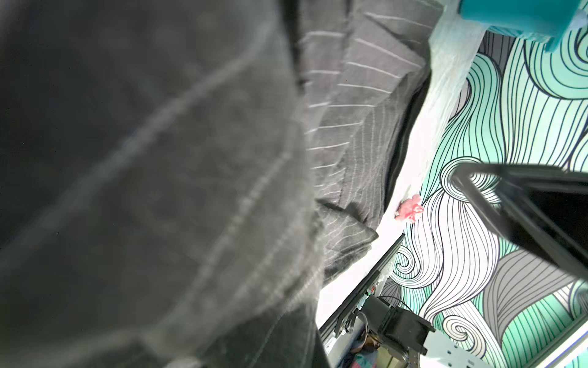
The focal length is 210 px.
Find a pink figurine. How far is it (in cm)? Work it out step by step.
Location: (411, 210)
Opposite edges: (407, 219), (417, 194)
Size in pixels = √((417 − 407)² + (219 − 194)²) = 27 px
Physical size ≈ 5.8 cm
Distance = focal length × physical size ÷ size in pixels = 210 × 5.8 ÷ 27 = 45.1 cm
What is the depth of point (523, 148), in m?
0.471
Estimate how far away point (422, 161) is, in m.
0.452
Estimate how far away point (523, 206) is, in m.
0.128
